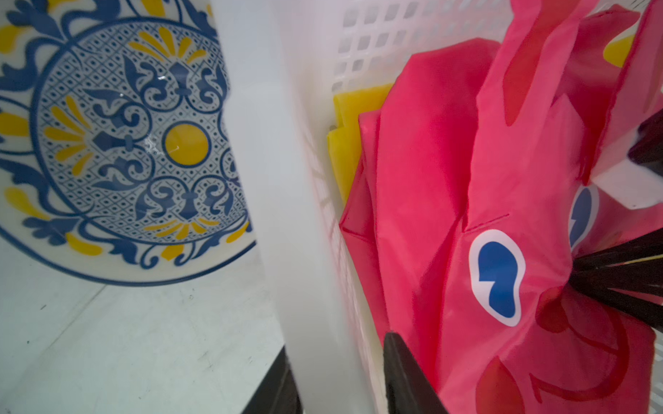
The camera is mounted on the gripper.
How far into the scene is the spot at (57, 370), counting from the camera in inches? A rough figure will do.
Looks like 5 in.
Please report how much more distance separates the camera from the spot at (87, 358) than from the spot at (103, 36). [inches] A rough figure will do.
by 1 in
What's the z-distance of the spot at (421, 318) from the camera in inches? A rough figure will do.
5 in, roughly.
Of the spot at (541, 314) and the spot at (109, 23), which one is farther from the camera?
The spot at (541, 314) is farther.
